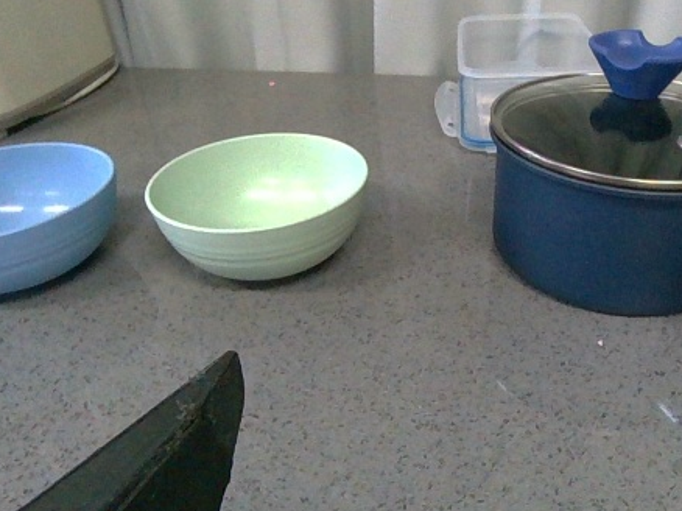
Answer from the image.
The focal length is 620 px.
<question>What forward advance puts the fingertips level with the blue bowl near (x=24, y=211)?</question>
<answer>11.7 in.</answer>
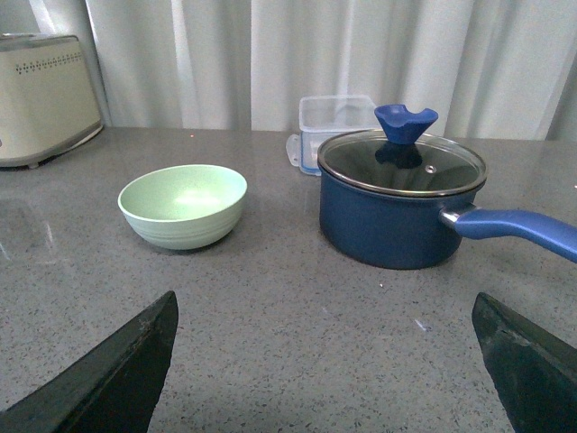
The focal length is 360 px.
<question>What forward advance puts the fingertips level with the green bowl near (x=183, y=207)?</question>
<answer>11.9 in.</answer>
